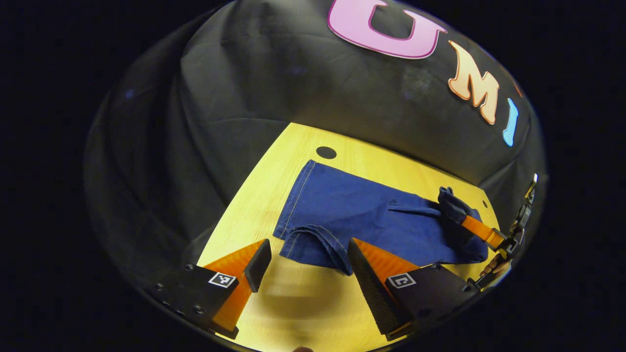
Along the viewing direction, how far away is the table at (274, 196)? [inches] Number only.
10.9

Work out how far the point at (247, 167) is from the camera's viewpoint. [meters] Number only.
0.622

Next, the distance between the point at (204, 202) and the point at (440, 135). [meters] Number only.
0.998

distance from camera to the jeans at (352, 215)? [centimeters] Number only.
26.9

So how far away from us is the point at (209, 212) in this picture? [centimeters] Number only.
64.9

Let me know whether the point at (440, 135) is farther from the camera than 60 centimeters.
Nope

